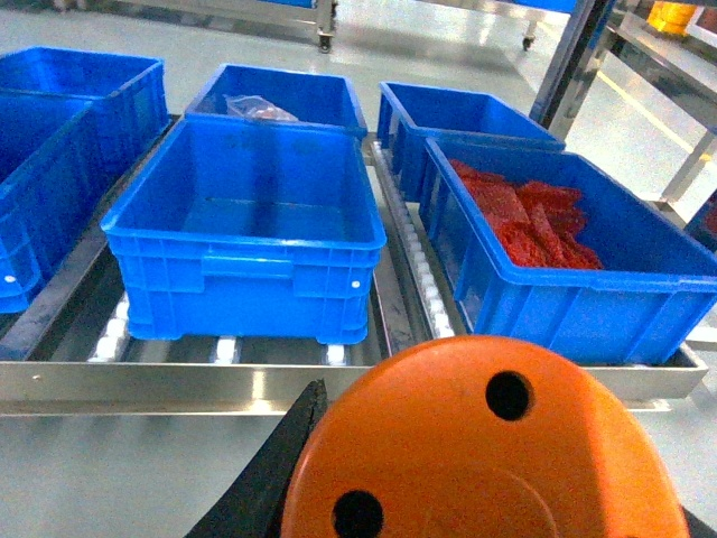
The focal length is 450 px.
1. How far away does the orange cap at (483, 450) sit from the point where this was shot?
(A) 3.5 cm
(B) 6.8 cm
(B)
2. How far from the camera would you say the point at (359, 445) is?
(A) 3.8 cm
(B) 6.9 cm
(B)
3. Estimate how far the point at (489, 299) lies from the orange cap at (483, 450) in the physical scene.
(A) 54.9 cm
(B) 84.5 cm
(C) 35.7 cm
(A)
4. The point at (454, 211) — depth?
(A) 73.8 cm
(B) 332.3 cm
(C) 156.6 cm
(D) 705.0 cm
(A)
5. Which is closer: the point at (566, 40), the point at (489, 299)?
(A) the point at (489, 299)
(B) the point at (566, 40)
(A)
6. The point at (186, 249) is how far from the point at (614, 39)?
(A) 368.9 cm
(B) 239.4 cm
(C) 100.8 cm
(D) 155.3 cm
(C)
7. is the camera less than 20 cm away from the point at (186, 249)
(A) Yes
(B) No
(B)
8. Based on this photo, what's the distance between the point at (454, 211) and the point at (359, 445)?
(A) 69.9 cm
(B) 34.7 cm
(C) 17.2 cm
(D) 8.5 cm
(A)
